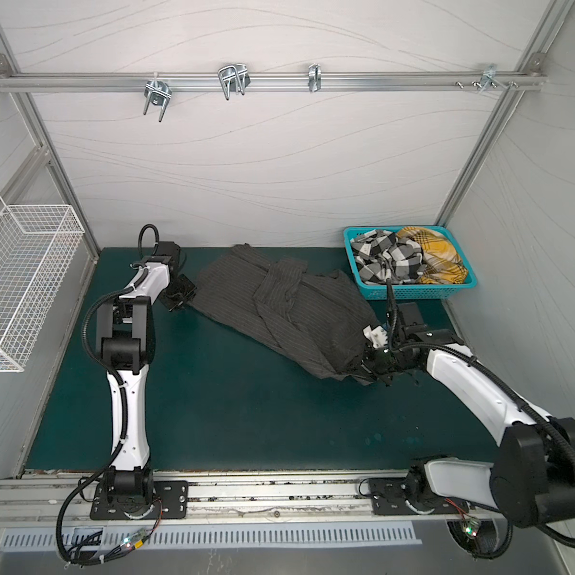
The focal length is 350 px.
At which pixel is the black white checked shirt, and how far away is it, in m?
(382, 257), 1.117 m
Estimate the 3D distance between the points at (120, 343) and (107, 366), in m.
0.047
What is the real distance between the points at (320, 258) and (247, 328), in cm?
40.9
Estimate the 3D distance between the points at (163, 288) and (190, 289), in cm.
18.7
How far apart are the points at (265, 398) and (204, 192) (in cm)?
63.7
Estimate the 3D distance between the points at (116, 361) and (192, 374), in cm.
33.4
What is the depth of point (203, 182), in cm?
107.9
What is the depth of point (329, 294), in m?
1.094
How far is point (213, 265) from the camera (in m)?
1.183
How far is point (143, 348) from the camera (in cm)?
62.5
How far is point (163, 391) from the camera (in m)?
0.929
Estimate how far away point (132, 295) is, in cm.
64.9
